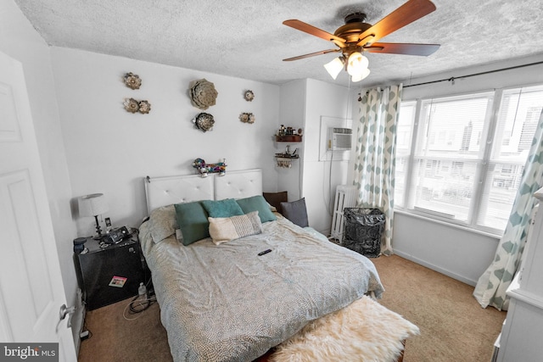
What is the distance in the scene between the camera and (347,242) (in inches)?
128

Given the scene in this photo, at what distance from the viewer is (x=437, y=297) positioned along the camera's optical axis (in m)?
2.39

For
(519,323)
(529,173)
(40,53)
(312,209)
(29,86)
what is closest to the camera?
(519,323)

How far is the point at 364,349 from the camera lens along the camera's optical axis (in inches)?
50.7

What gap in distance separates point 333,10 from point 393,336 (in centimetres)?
208

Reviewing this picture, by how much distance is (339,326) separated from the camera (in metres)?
1.46

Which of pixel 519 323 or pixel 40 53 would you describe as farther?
pixel 40 53

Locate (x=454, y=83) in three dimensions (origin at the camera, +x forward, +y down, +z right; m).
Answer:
(2.62, -1.14, 2.13)

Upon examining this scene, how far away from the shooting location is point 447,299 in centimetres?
235

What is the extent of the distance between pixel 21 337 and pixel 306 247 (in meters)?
1.82

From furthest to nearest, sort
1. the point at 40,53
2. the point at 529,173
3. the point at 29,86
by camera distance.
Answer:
the point at 529,173 > the point at 40,53 > the point at 29,86

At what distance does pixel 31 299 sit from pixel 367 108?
12.1 feet

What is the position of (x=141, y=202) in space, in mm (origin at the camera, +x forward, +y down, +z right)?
(2637, 249, -1530)

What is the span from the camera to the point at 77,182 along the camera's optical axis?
227 centimetres

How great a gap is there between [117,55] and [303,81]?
2.16m

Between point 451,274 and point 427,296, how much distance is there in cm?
64

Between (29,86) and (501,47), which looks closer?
(29,86)

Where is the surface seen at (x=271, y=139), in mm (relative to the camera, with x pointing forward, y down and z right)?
(3521, -652, -7)

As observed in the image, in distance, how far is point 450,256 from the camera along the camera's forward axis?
274 cm

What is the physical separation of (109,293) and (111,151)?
144cm

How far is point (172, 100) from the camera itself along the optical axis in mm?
2664

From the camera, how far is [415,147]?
3.03 m

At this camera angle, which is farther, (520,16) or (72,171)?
(72,171)
